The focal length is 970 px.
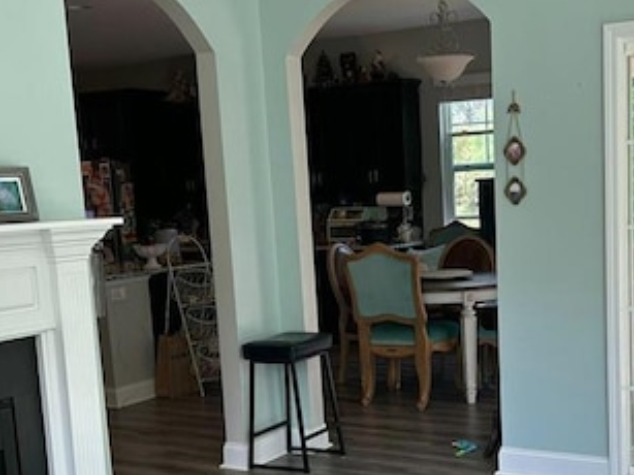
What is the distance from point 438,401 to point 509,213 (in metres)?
2.08

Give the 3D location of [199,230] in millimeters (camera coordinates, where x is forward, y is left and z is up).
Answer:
(9927, 1164, 60)

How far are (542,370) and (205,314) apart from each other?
10.8 ft

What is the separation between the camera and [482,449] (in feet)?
16.3

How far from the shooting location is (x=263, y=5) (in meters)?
5.14

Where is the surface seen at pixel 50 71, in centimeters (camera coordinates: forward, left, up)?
(346, 89, 55)

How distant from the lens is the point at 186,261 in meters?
8.62

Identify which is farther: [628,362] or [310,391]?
[310,391]

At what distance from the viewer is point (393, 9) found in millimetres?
7707

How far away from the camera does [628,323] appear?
13.8ft

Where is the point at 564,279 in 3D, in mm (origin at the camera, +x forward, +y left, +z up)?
(4315, -1117, -189)

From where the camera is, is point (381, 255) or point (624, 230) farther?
point (381, 255)

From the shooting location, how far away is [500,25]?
441 cm

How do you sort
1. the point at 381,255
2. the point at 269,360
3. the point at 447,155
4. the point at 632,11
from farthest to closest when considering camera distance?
the point at 447,155 → the point at 381,255 → the point at 269,360 → the point at 632,11

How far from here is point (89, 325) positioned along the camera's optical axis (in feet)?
11.2

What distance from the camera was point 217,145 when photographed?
4.93 metres

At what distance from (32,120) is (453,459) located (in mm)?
2662

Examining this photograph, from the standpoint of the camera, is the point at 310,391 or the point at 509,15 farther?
the point at 310,391

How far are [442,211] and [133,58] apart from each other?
356 cm

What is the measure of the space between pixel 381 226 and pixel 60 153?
554cm

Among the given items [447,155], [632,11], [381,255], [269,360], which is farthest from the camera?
[447,155]

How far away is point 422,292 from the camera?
611 centimetres

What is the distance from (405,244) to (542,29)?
424 cm
